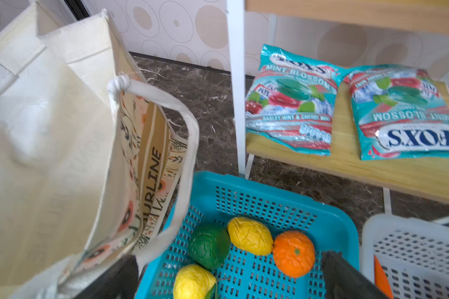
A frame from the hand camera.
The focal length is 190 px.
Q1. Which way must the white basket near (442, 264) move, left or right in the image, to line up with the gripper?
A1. left

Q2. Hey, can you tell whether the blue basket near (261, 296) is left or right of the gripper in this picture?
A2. right

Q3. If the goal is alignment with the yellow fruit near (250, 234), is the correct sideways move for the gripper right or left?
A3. right

